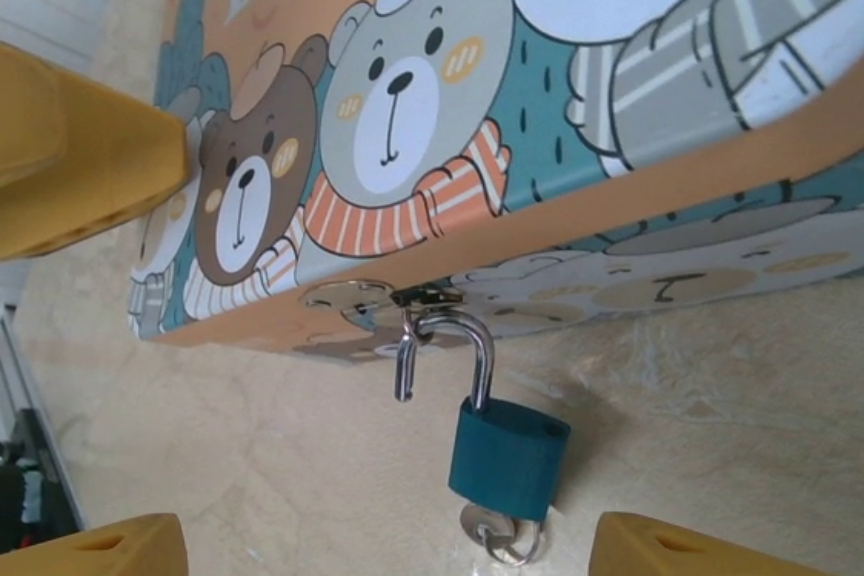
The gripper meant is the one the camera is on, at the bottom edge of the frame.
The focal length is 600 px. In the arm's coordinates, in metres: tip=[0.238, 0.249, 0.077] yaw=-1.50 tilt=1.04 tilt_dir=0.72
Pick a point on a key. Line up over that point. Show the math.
Key: pixel (503, 538)
Spot straight below the gripper: (593, 539)
Error right in the image ≈ -0.024 m
Error up in the image ≈ 0.000 m
Image right, in the arm's axes = (cos(yaw), sin(yaw)) = (cos(-1.50), sin(-1.50)) = (0.071, -0.997)
Image up, in the arm's axes = (-sin(yaw), cos(yaw)) = (0.997, 0.071)
Move = error right · image right + error up · image up = -0.024 · (0.071, -0.997) + 0.000 · (0.997, 0.071) = (-0.002, 0.024) m
Target = tip + move = (0.238, 0.249) + (-0.002, 0.024) = (0.236, 0.273) m
Distance to move = √((-0.002)² + 0.024²) = 0.024 m
Lined up already (within 0.02 m)? 0.024 ≥ 0.02, so no
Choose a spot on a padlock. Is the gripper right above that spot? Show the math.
Padlock: pixel (512, 458)
Spot straight below the gripper: (593, 539)
Error right in the image ≈ -0.006 m
Error up in the image ≈ 0.017 m
Image right, in the arm's axes = (cos(yaw), sin(yaw)) = (cos(-1.50), sin(-1.50)) = (0.071, -0.997)
Image up, in the arm's axes = (-sin(yaw), cos(yaw)) = (0.997, 0.071)
Move = error right · image right + error up · image up = -0.006 · (0.071, -0.997) + 0.017 · (0.997, 0.071) = (0.017, 0.007) m
Target = tip + move = (0.238, 0.249) + (0.017, 0.007) = (0.255, 0.256) m
Distance to move = √(0.017² + 0.007²) = 0.018 m
Lined up (within 0.02 m)? 0.018 < 0.02, so yes
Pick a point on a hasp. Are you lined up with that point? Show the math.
Hasp: pixel (385, 298)
Spot straight below the gripper: (593, 539)
Error right in the image ≈ -0.006 m
Error up in the image ≈ 0.045 m
Image right, in the arm's axes = (cos(yaw), sin(yaw)) = (cos(-1.50), sin(-1.50)) = (0.071, -0.997)
Image up, in the arm's axes = (-sin(yaw), cos(yaw)) = (0.997, 0.071)
Move = error right · image right + error up · image up = -0.006 · (0.071, -0.997) + 0.045 · (0.997, 0.071) = (0.044, 0.009) m
Target = tip + move = (0.238, 0.249) + (0.044, 0.009) = (0.282, 0.258) m
Distance to move = √(0.044² + 0.009²) = 0.045 m
Lined up (within 0.02 m)? 0.045 ≥ 0.02, so no
